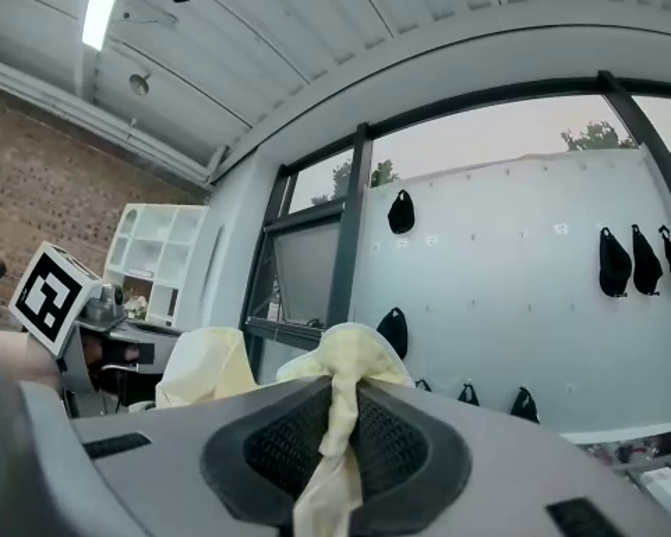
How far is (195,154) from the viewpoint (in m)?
2.148

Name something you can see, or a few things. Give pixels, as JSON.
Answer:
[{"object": "yellow garment", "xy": [329, 469]}]

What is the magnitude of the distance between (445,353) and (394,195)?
85.0cm

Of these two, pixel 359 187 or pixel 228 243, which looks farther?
pixel 228 243

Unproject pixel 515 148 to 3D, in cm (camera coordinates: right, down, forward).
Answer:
(89.9, -60.8, 78.1)

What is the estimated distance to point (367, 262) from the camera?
1116 millimetres

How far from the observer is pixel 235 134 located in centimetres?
189.0

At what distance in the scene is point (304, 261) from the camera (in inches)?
57.25

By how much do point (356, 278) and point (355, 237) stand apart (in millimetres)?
223

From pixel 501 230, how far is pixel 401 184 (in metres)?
0.593

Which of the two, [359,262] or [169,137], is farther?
[169,137]

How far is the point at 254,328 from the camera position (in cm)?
143.7

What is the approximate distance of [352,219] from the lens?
116.5cm

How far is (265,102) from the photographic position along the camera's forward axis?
1531 mm

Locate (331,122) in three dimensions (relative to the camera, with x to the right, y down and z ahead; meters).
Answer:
(-0.035, -1.096, 1.404)

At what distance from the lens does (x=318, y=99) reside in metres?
1.261

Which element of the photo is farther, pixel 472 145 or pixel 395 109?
pixel 395 109

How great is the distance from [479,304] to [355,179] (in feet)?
3.148
